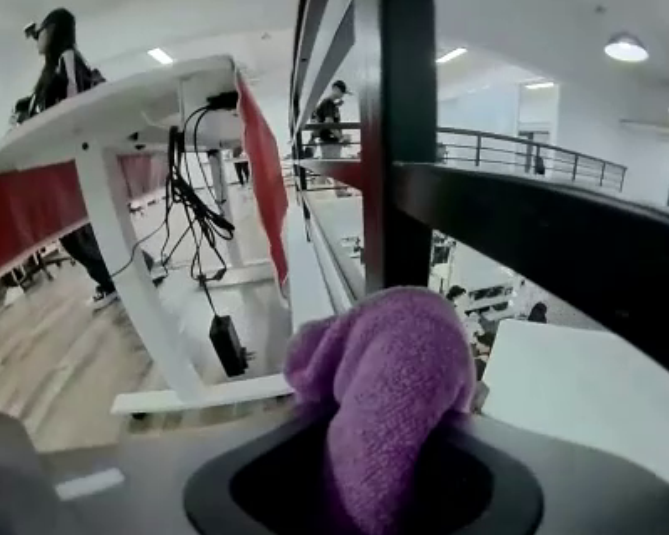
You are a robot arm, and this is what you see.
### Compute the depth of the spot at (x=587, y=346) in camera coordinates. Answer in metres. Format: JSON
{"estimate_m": 1.058}

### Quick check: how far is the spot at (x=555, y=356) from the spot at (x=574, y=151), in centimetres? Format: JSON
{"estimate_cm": 435.8}

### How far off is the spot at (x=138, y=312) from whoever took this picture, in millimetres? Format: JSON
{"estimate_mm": 487}

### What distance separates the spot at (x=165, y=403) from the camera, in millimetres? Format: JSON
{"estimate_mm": 606}

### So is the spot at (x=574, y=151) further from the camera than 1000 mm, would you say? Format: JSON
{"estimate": true}

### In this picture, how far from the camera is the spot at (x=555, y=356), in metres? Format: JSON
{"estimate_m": 1.294}

